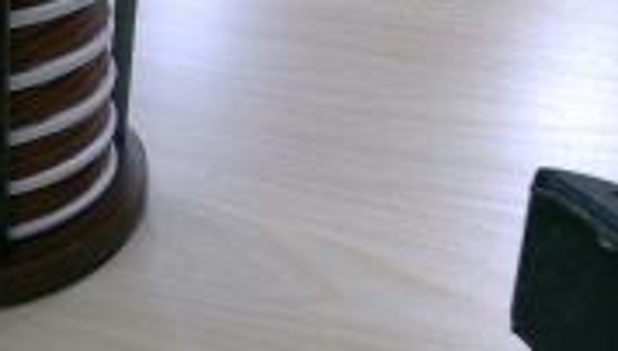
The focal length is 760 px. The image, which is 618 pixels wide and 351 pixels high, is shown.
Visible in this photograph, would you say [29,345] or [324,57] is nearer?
[29,345]

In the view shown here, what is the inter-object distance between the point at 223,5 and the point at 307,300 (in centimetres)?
22.8

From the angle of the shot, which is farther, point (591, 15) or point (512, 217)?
point (591, 15)

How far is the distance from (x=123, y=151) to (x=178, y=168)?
25mm

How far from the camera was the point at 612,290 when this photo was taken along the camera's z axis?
0.280 feet

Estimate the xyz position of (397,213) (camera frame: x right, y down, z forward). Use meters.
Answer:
(0.026, 0.012, 0.243)

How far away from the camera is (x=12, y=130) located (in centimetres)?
17.2

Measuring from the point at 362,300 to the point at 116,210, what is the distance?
0.235 ft

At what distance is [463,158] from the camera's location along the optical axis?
0.277m

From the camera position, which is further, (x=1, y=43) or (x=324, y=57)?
(x=324, y=57)

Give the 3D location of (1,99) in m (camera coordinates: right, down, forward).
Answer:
(-0.068, -0.017, 0.160)

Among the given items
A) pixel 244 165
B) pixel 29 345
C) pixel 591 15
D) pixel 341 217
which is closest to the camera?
pixel 29 345

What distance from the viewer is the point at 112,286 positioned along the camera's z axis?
0.199 metres

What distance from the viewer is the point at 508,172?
0.272 meters

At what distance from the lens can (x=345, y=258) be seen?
0.221m

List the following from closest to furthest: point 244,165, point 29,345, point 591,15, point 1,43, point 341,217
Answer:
point 1,43 < point 29,345 < point 341,217 < point 244,165 < point 591,15

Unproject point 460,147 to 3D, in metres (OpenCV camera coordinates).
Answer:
(0.052, -0.010, 0.283)

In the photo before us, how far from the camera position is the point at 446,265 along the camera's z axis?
0.733 ft

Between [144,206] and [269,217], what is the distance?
0.039 meters

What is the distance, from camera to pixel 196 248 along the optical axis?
21.7cm

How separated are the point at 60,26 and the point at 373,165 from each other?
129 millimetres

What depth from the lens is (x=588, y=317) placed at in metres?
0.089
